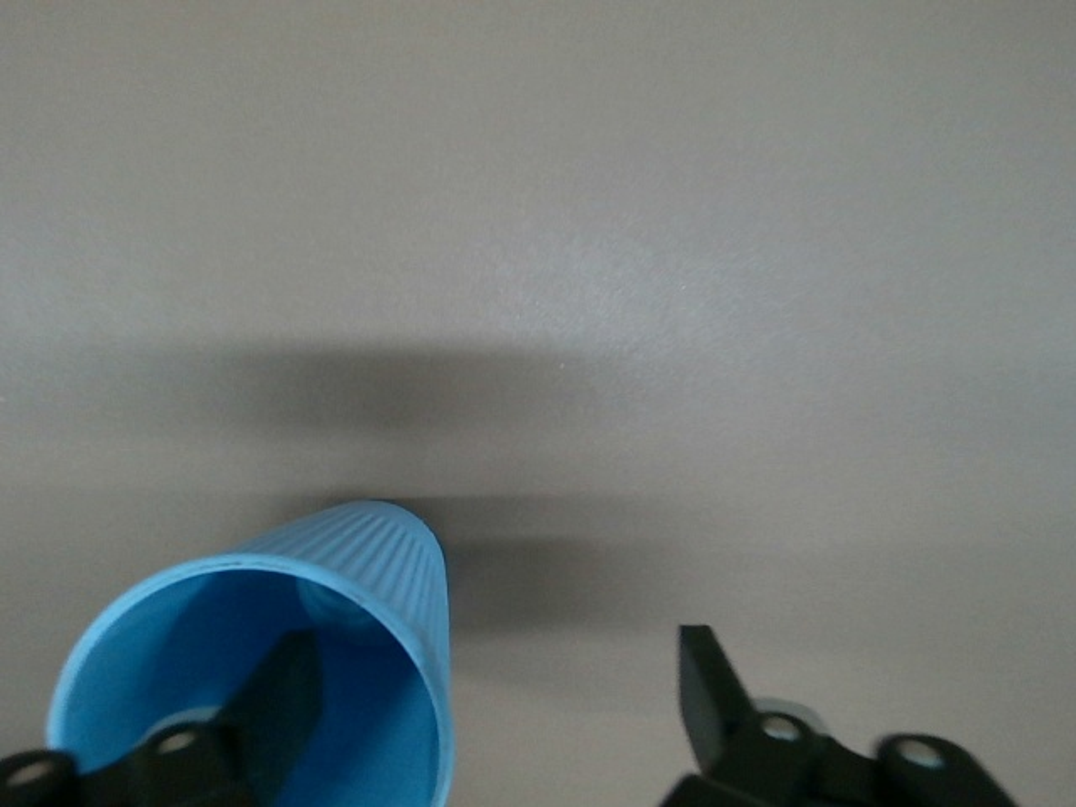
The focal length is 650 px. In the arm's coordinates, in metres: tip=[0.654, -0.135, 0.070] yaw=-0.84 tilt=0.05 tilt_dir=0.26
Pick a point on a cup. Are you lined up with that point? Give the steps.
Cup: at (353, 572)
Spot straight below the gripper: (506, 558)
Gap right in the picture ≈ -0.030 m
Gap up in the picture ≈ 0.026 m (measured parallel to the ground, though from here the point appears below the landing spot)
Picture right, in the arm's axes = (cos(yaw), sin(yaw)) = (cos(-0.84), sin(-0.84)) = (0.667, -0.745)
Picture up, in the arm's axes = (-sin(yaw), cos(yaw)) = (0.745, 0.667)
Move = gap right × picture right + gap up × picture up = -0.030 × (0.667, -0.745) + 0.026 × (0.745, 0.667) = (-0.001, 0.040) m
Target = tip + move = (0.654, -0.135) + (-0.001, 0.040) = (0.653, -0.095) m
Distance to move = √((-0.001)² + 0.040²) = 0.040 m
Lined up (within 0.02 m)? 0.040 ≥ 0.02, so no
